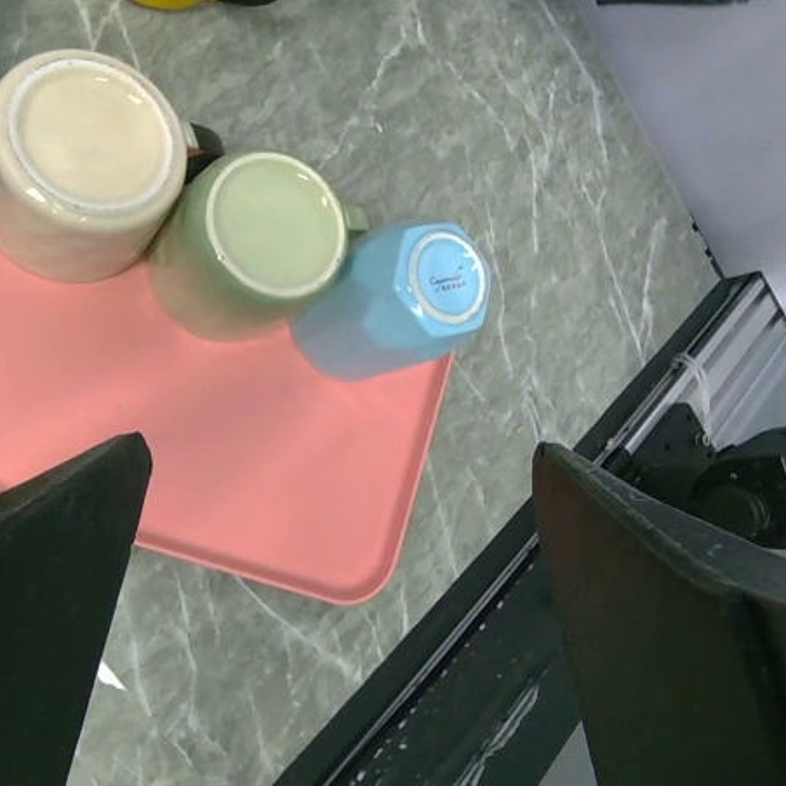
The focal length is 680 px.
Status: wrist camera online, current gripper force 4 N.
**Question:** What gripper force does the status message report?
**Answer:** The reported gripper force is 4 N.

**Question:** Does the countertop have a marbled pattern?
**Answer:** Yes, it does.

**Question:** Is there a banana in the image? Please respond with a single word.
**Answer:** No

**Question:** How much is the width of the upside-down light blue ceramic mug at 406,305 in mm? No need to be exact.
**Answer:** 73

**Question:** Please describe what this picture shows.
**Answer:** Cream, green and light blue mugs stand upside down in a row at the edge of a pink tray on a grey marbled surface, with dark gripper fingers visible on both sides.

